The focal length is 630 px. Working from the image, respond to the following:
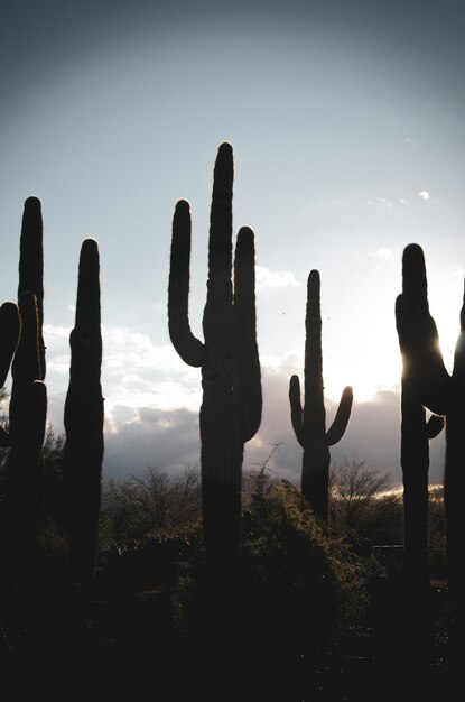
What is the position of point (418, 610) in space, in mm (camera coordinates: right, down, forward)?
(2882, 4019, 9820)

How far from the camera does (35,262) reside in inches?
517

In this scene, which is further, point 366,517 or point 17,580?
point 366,517

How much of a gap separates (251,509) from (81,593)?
3.79m

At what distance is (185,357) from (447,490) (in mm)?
4958

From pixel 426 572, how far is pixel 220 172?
27.5ft

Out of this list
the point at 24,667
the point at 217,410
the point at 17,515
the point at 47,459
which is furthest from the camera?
the point at 47,459

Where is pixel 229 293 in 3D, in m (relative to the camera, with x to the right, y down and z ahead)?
(-0.06, -1.05, 11.57)

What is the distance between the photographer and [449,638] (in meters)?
8.62

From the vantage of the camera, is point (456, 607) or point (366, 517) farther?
point (366, 517)

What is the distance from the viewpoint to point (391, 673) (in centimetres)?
787

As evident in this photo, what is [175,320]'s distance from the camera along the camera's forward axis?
1163cm

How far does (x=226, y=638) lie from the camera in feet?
26.5

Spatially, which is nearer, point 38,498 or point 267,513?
point 267,513

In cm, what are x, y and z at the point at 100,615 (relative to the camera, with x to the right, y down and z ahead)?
(-170, 339, 813)

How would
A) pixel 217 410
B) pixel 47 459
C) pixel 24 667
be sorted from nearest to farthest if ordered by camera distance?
pixel 24 667
pixel 217 410
pixel 47 459

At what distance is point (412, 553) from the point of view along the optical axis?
11773 millimetres

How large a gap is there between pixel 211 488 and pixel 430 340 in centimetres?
433

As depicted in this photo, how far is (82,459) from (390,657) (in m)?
6.26

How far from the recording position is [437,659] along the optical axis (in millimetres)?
8266

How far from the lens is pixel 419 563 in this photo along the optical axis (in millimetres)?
11695

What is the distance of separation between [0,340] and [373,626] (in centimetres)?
712

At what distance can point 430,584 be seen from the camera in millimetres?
11703
